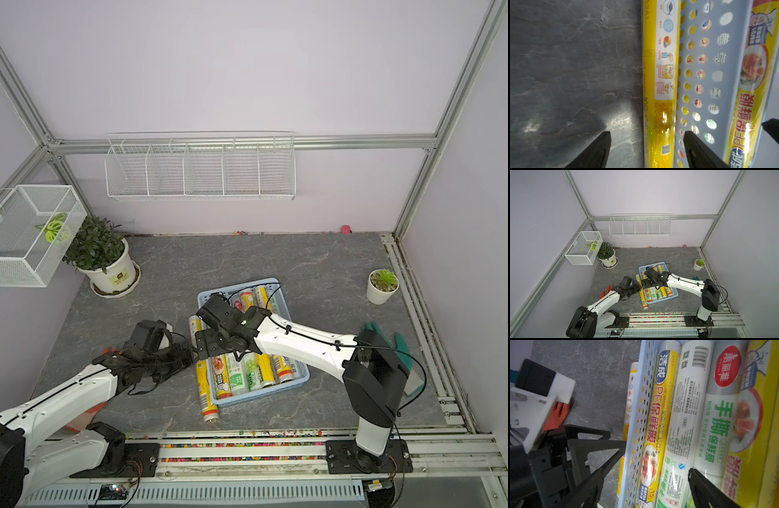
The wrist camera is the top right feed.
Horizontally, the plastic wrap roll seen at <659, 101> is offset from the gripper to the right.
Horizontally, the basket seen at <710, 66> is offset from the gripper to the right.
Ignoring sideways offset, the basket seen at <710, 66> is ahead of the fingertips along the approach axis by 2 centimetres.
